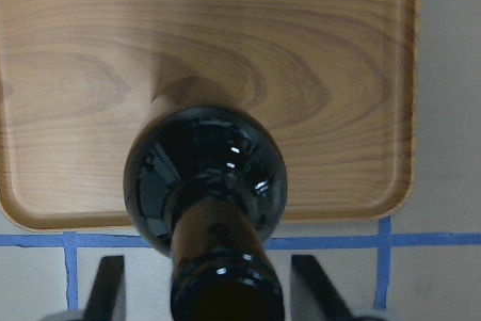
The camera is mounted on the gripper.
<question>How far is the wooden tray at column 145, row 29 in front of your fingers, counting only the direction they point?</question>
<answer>0.209 metres forward.</answer>
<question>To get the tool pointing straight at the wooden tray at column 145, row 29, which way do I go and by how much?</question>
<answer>0.029 metres to the left and 0.091 metres up should do it.</answer>
